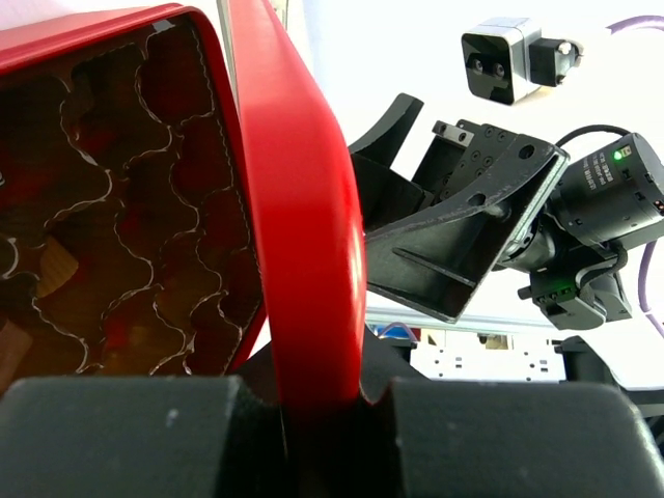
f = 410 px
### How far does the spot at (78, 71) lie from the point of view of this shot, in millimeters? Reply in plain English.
Relative to the camera, the spot at (78, 71) sits at a depth of 155 millimetres.

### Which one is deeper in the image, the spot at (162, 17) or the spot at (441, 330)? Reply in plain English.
Between the spot at (441, 330) and the spot at (162, 17), the greater distance from the camera belongs to the spot at (441, 330).

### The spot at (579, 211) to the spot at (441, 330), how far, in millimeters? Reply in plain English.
Measured point to point, the spot at (579, 211) and the spot at (441, 330) are 741 millimetres apart.

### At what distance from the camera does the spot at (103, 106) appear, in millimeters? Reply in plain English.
The picture puts the spot at (103, 106) at a depth of 170 millimetres.

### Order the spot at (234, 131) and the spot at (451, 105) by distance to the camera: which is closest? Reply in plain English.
Looking at the spot at (234, 131) and the spot at (451, 105), the camera sits closer to the spot at (234, 131).

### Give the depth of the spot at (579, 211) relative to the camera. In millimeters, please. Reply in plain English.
Along the camera's viewing axis, the spot at (579, 211) is 260 millimetres out.

